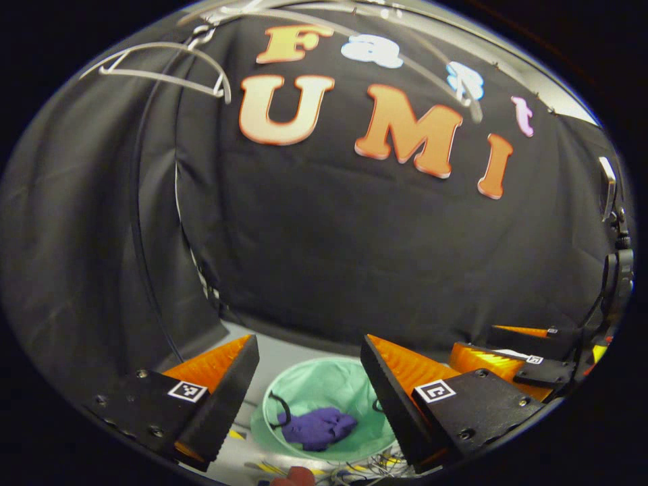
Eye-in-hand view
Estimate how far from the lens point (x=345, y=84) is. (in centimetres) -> ~41.4 cm
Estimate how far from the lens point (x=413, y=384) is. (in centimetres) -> ~7.5 cm
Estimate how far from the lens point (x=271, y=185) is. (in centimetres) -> ~54.4 cm
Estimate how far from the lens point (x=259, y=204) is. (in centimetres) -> ~56.5 cm
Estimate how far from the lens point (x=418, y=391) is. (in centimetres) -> ~6.1 cm
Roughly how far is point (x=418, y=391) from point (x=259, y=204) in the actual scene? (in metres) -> ~0.580 m
